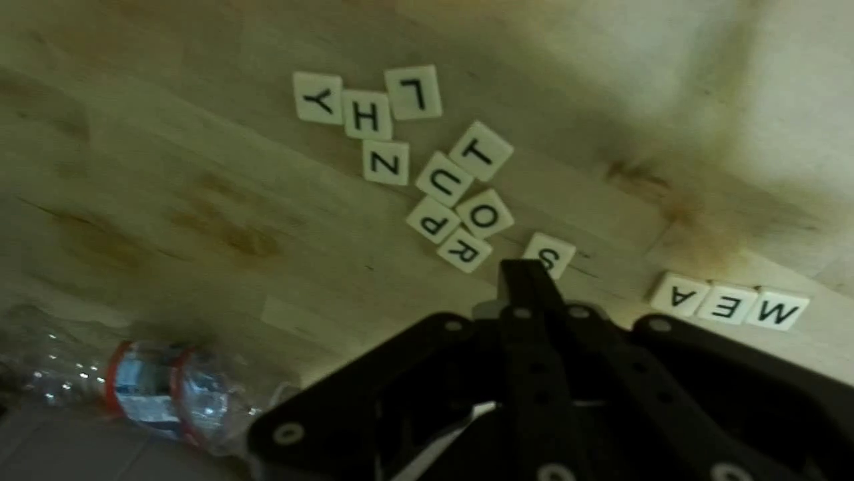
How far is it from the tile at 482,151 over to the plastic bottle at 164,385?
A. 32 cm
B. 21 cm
B.
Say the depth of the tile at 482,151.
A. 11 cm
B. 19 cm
B.
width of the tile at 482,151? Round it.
2 cm.
